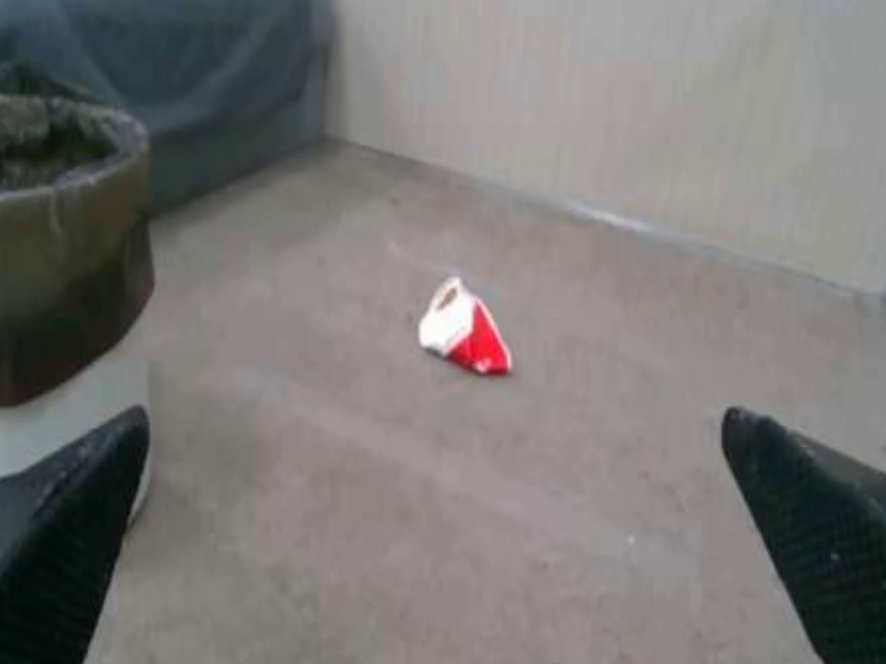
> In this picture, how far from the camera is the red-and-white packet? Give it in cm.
92.6 cm
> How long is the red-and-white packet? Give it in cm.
11.8 cm
